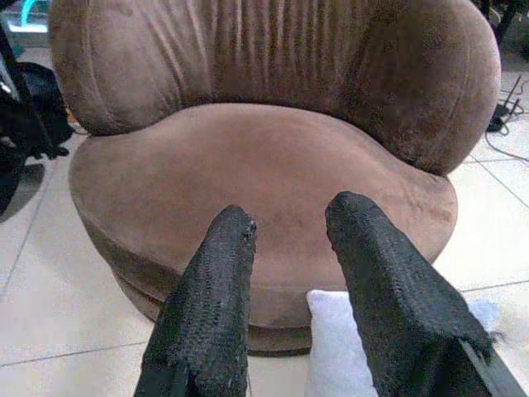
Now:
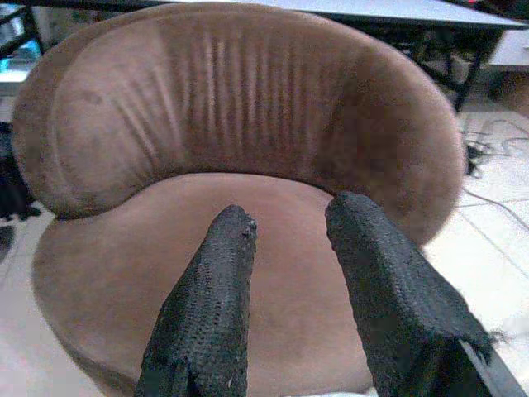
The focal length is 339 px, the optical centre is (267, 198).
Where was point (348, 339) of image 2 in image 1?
hidden
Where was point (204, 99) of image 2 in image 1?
[232, 22]
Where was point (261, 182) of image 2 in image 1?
[287, 111]
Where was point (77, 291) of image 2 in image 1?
[113, 192]
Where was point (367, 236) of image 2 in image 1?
on the gripper
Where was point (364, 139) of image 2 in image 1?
[394, 62]
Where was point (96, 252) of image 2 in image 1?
[129, 161]
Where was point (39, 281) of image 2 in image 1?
[76, 186]
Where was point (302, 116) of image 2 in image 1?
[330, 42]
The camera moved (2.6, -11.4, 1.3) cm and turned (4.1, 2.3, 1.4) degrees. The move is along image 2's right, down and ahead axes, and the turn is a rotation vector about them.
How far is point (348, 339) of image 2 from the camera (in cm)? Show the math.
In image 1: hidden, so can't triangulate
Depth ≈ 52.9 cm
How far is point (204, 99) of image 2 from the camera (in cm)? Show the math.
In image 1: (232, 22)
Lens distortion: small
With the camera's turn undone = (232, 22) rotated by (-4.1, -2.3, -1.4) degrees = (216, 52)
Parallax in y = 52 - 99 = -47 px
Pixels from centre = 52 - 198 = -146 px
Depth = (focal length × move down - pixels from centre × move ahead) / parallax = (339 × (-11.4) - (-146) × 1.3) / (-47) = (-3864.6 - (-189.8)) / (-47) = -3674.8 / (-47) = 78.2 cm
